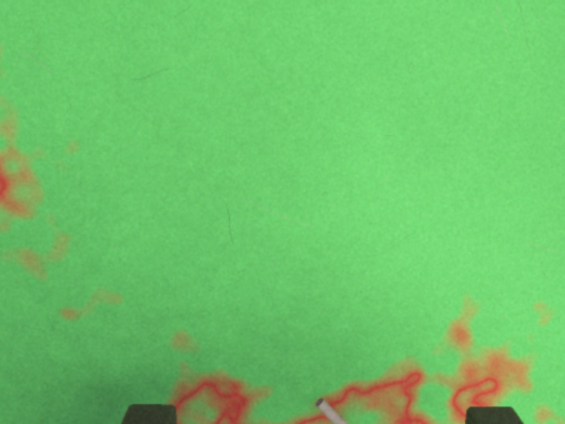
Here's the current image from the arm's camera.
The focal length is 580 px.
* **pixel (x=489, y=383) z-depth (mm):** 178
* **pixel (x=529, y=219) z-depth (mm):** 163
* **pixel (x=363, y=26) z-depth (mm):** 145
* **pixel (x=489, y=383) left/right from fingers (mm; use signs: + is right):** +55
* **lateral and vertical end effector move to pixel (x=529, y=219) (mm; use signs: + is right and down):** (+60, -36)
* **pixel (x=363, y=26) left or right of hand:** right
